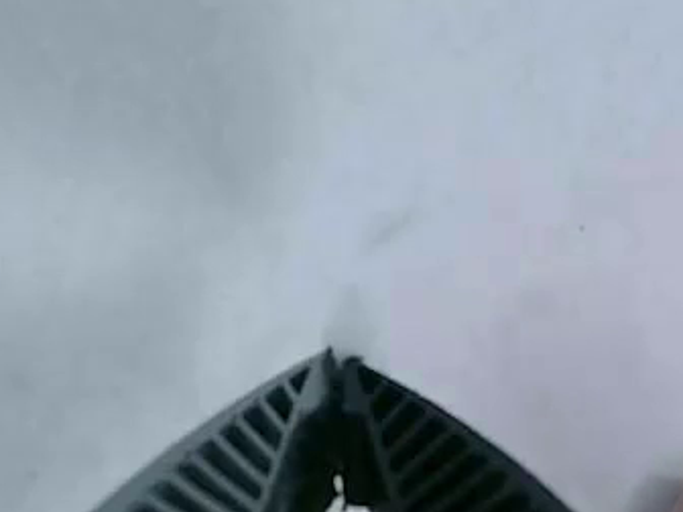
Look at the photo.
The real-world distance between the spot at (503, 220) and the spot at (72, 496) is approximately 0.089 m.
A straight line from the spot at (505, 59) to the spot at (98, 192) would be 0.069 m long.
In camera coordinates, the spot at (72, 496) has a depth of 0.165 m.
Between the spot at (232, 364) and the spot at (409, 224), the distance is 0.039 m.
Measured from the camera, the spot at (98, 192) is 0.150 m away.
